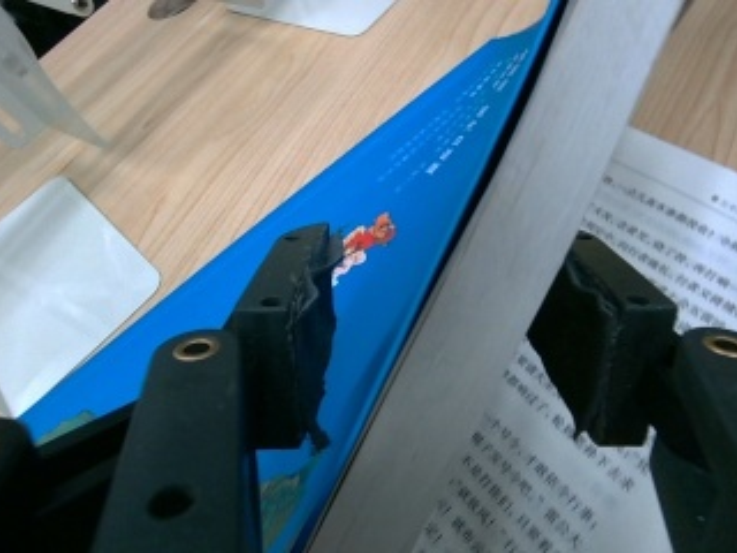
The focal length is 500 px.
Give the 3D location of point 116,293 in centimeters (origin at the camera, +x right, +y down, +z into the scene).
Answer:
(-11.8, 0.8, 24.3)

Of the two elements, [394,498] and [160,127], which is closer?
[394,498]

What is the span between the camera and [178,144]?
0.30m

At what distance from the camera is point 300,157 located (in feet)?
0.84

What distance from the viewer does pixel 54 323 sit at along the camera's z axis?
244mm

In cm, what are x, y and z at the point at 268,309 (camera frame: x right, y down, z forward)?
(-1.5, 0.5, 7.7)

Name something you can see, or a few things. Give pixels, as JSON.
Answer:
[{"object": "blue cover", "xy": [374, 300]}]

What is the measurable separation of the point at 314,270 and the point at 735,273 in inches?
5.85

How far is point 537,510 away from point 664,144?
0.495 feet

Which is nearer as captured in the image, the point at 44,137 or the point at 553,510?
the point at 553,510

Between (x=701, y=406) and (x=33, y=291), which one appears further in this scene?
(x=33, y=291)

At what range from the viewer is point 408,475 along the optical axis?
81 millimetres

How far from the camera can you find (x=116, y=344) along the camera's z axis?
0.22 meters

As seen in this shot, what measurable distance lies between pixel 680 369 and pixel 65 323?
10.04 inches

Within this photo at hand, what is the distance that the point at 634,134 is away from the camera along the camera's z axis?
0.20 metres

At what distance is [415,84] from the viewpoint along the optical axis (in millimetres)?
262

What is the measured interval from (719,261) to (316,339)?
0.15 meters

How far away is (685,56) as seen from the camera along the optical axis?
0.711ft
